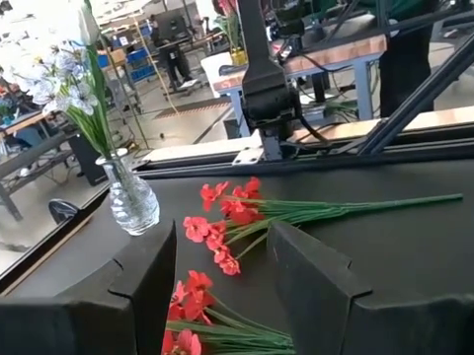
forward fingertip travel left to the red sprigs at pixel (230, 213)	28.2 centimetres
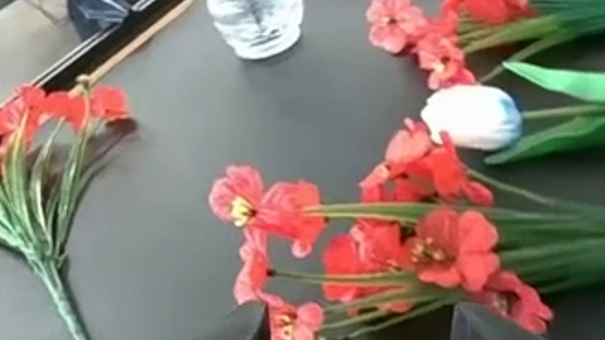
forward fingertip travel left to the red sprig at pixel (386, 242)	12.9 centimetres
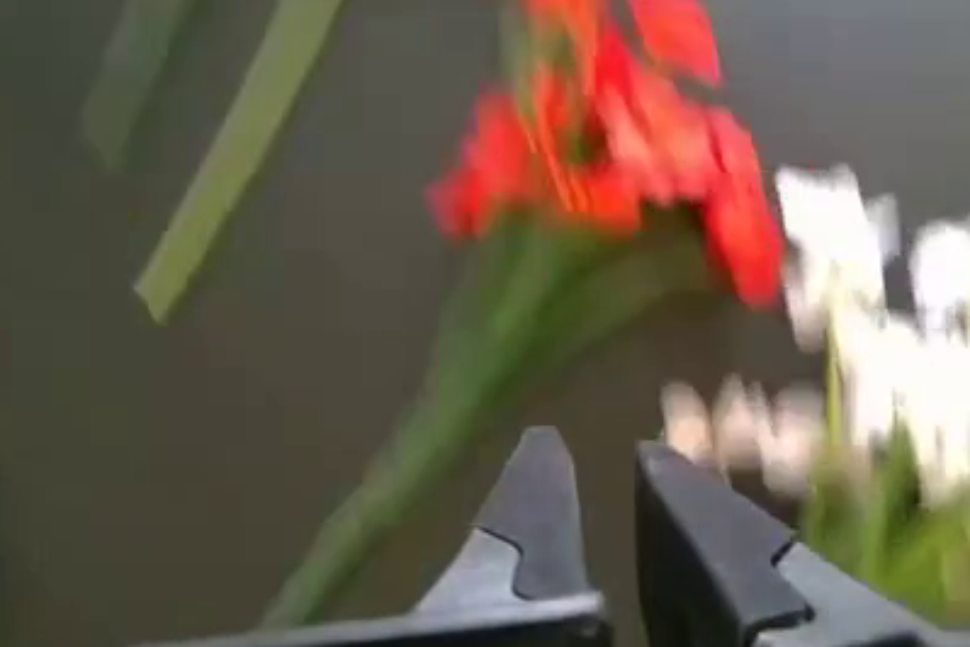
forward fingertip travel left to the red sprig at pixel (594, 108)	17.1 centimetres
